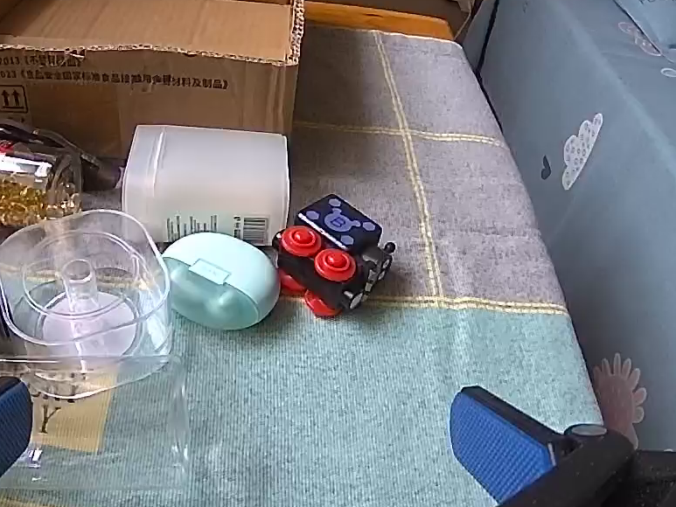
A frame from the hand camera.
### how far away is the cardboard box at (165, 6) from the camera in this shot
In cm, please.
53.8 centimeters

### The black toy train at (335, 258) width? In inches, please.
1.9 inches

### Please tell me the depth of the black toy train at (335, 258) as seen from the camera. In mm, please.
304 millimeters

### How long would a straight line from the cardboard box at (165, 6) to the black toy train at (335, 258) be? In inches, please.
13.1 inches

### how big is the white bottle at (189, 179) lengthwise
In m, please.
0.084 meters

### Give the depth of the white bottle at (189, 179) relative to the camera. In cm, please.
32.5 centimeters

